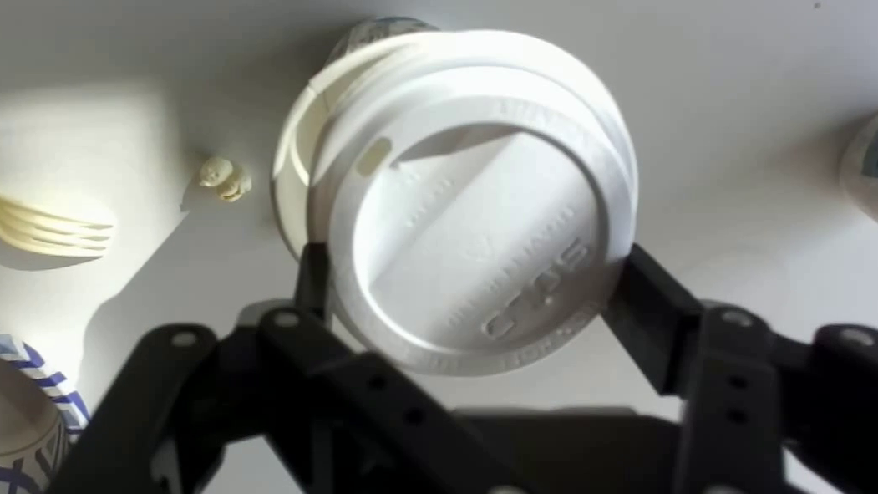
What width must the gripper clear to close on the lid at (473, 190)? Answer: 3.2 inches
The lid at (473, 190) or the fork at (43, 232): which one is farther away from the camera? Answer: The fork
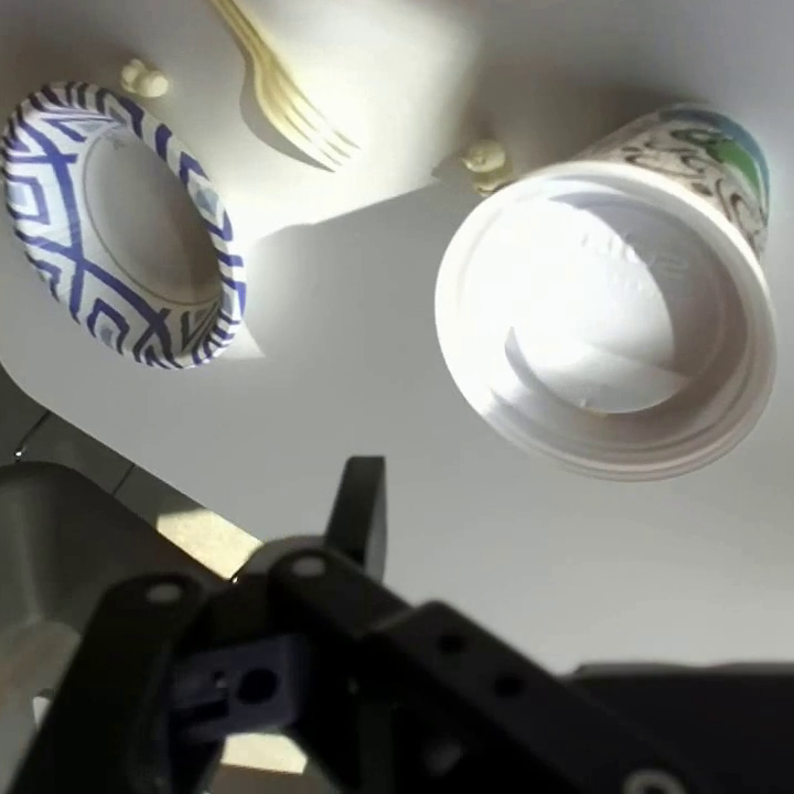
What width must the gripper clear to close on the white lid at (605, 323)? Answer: 3.5 inches
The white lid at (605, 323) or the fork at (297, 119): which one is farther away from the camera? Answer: The fork
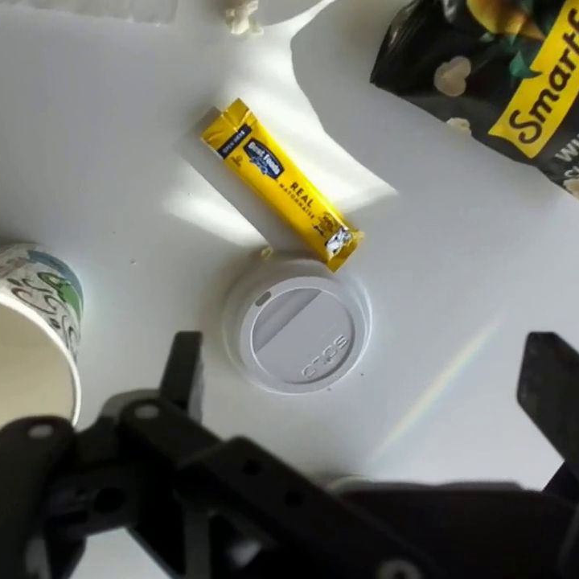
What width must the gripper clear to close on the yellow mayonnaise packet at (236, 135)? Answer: 1.0 inches
